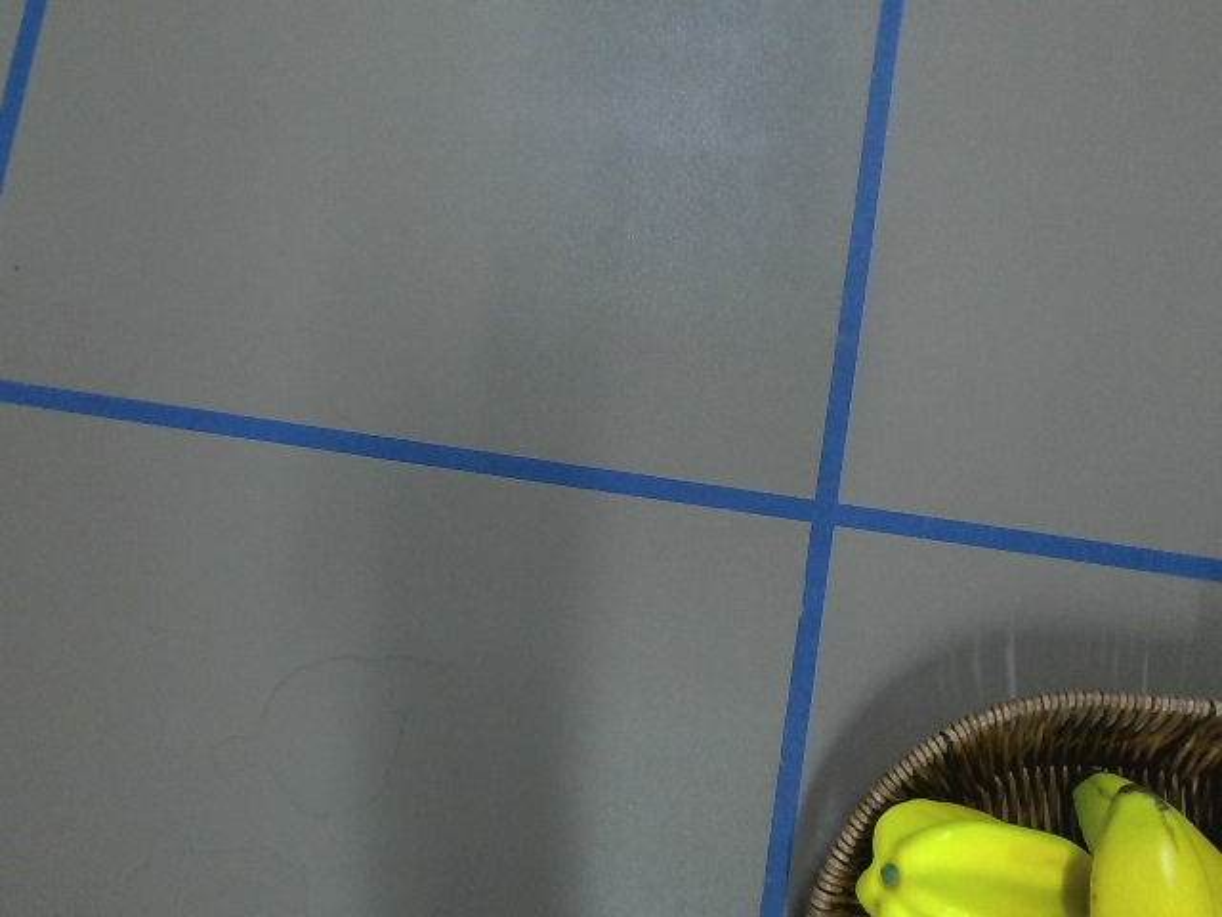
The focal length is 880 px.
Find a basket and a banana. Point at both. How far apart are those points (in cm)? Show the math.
Basket: at (1012, 759), depth ≈ 35.8 cm
Banana: at (948, 860), depth ≈ 32.0 cm
Difference across the image ≈ 4.7 cm
Depth difference = 35.8 − 32.0 = 3.8 cm
Straight-line distance = √(difference across the image² + depth difference²) = √(4.7² + 3.8²) = 6.0 cm
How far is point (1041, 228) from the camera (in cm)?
39.7
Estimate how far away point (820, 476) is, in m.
0.391
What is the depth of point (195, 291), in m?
0.402
